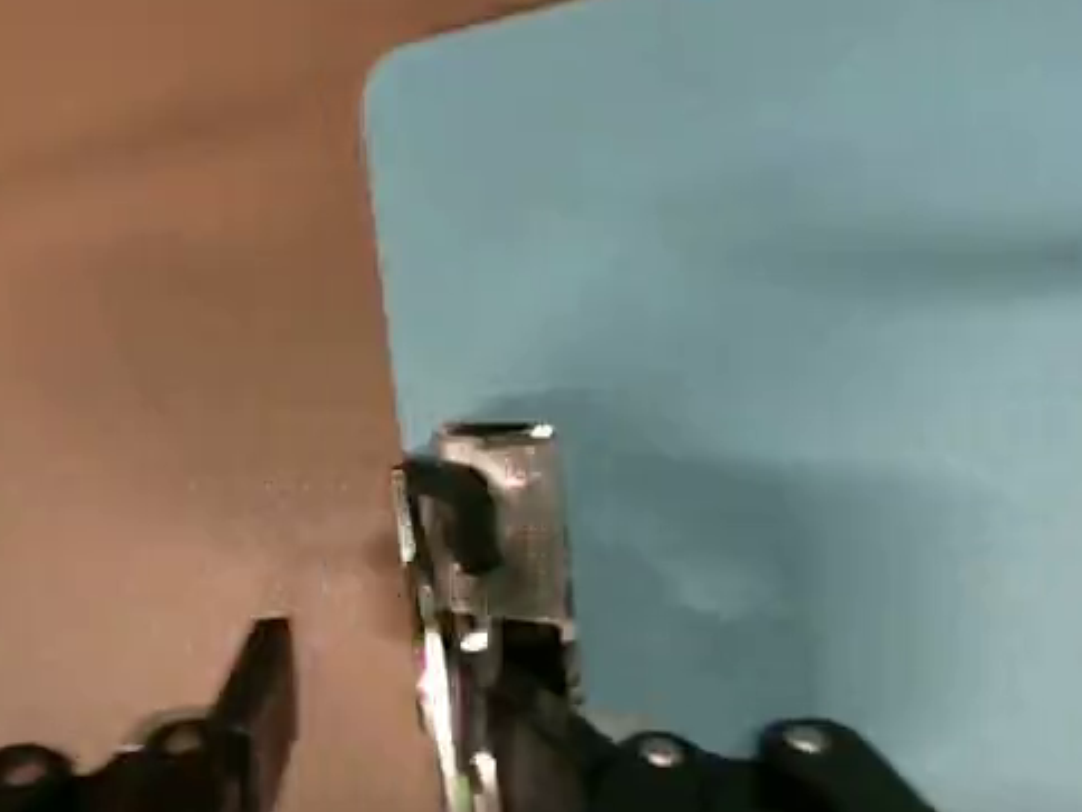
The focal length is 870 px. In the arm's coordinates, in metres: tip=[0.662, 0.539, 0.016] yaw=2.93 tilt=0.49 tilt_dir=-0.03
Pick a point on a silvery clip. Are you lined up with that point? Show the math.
Silvery clip: pixel (499, 484)
Going straight down, the gripper lands at: (424, 621)
Offset right in the picture ≈ 0.020 m
Offset up in the picture ≈ 0.036 m
Picture right, in the arm's axes = (cos(yaw), sin(yaw)) = (cos(2.93), sin(2.93)) = (-0.978, 0.210)
Picture up, in the arm's axes = (-sin(yaw), cos(yaw)) = (-0.210, -0.978)
Move = offset right · picture right + offset up · picture up = 0.020 · (-0.978, 0.210) + 0.036 · (-0.210, -0.978) = (-0.027, -0.031) m
Goal = tip + move = (0.662, 0.539) + (-0.027, -0.031) = (0.635, 0.508) m
Distance to move = √((-0.027)² + (-0.031)²) = 0.041 m
Lined up (within 0.02 m)? 0.041 ≥ 0.02, so no
